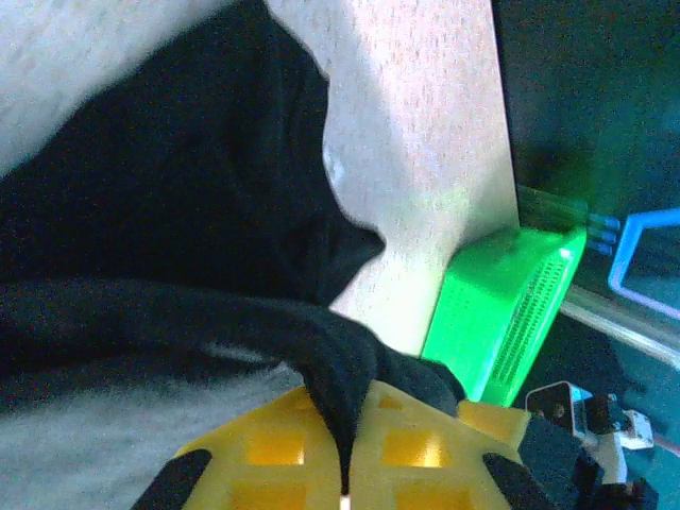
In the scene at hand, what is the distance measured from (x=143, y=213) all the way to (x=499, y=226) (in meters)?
0.51

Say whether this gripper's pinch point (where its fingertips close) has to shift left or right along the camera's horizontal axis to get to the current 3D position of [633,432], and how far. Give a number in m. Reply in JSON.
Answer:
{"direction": "right", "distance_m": 0.200}

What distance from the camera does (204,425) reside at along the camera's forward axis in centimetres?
22.0

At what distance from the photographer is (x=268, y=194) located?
0.792 feet

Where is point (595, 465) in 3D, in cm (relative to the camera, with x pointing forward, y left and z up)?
(23.1, -14.4, -12.0)

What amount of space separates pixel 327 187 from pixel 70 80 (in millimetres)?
162

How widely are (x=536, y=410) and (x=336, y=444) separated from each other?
0.29m

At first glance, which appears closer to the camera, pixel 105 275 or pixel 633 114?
pixel 105 275

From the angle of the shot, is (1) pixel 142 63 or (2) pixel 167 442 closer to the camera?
(1) pixel 142 63

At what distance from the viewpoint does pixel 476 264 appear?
0.48 m

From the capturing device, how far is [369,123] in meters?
0.29

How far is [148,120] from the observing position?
0.18 m

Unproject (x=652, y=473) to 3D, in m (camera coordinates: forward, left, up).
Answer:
(0.608, -0.464, -0.325)

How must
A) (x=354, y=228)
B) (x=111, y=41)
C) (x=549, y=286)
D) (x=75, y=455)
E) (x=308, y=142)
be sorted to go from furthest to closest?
(x=549, y=286), (x=354, y=228), (x=308, y=142), (x=75, y=455), (x=111, y=41)

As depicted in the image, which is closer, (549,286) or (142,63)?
(142,63)

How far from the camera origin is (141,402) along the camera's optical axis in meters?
0.20

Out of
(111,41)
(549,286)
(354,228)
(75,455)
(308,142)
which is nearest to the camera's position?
(111,41)

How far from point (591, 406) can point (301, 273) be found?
0.21 metres

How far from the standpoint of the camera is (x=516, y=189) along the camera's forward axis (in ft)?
1.88

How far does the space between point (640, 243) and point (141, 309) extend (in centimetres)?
57.7

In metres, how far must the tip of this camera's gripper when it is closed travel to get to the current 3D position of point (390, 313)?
0.36

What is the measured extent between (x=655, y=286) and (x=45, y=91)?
709mm

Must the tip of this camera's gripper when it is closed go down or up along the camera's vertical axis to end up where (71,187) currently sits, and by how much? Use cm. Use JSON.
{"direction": "up", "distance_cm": 6.2}

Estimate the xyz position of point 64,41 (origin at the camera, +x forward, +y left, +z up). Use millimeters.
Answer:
(150, 101, 78)

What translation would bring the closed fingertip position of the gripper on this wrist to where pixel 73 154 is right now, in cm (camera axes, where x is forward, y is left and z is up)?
(7.2, 10.9, 7.5)

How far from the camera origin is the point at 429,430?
0.07 metres

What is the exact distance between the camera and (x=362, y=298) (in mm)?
388
